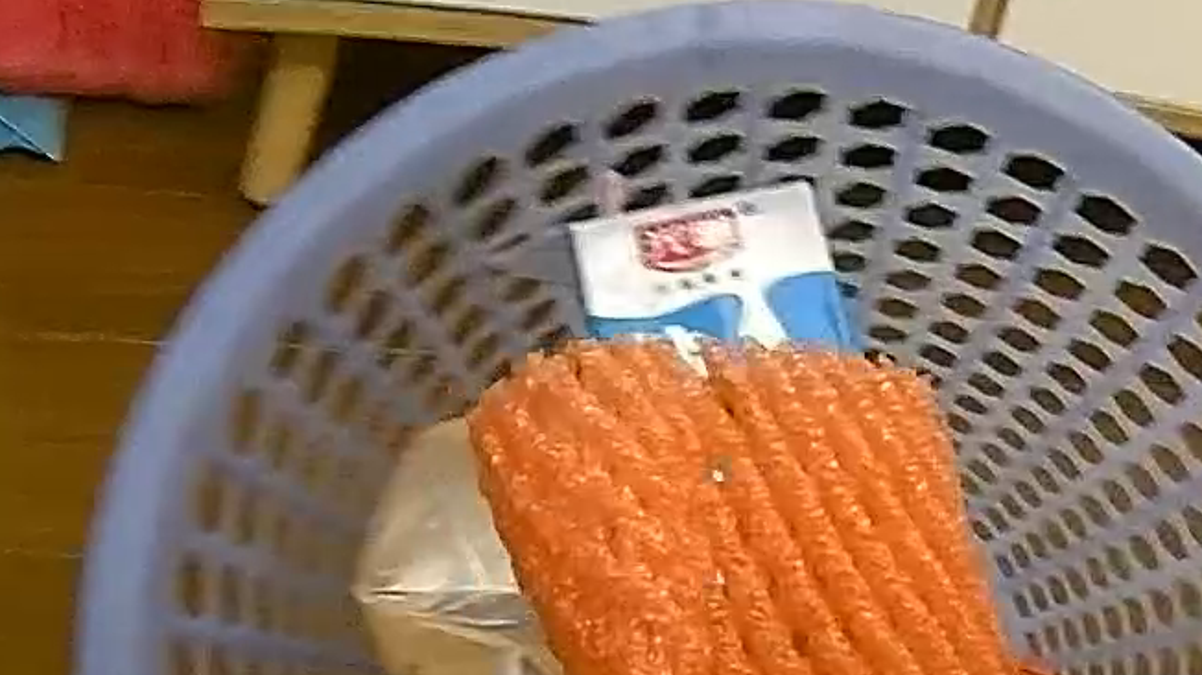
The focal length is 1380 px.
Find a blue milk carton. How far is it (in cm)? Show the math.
Position in the image: (703, 272)
Edge pixels: (577, 285), (834, 265)
Size in pixels = √((834 − 577)² + (285 − 265)²) = 258 px
Real size ≈ 4.9 cm
Distance from the camera = focal length × real size ÷ size in pixels = 1380 × 4.9 ÷ 258 = 26.2 cm
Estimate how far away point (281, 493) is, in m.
0.26
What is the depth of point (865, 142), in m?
0.24
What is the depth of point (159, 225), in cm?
67.6
